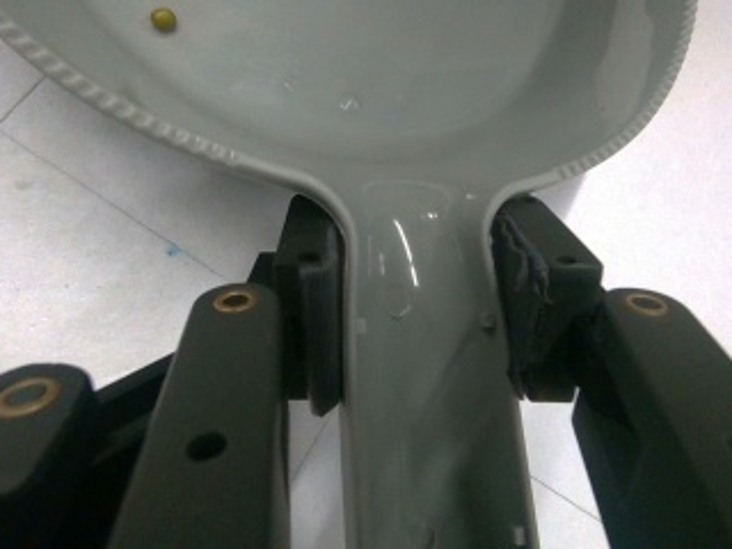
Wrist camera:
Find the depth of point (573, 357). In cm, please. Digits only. 8.2
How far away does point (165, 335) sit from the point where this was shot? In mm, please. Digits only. 109
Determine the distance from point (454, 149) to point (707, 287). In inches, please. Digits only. 3.9
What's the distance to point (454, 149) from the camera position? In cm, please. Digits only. 11.8
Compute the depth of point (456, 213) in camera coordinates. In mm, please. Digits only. 99
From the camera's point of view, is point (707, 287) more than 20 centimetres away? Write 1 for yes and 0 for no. 0
